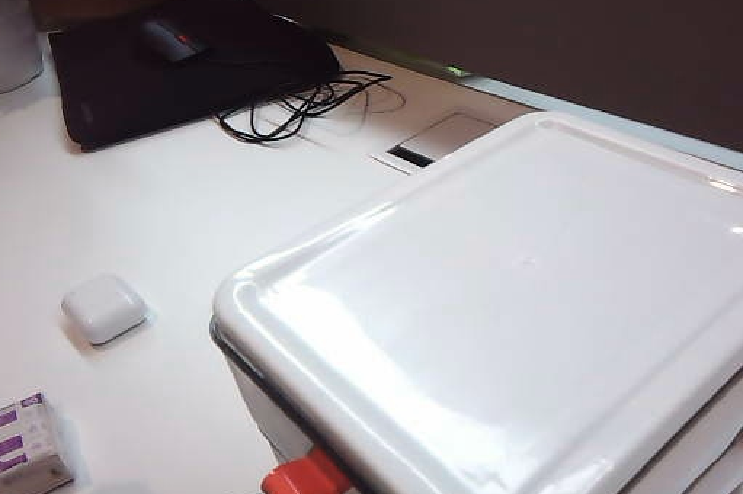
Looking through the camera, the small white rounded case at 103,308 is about 43.7 cm away.
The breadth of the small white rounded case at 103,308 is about 4.2 cm.
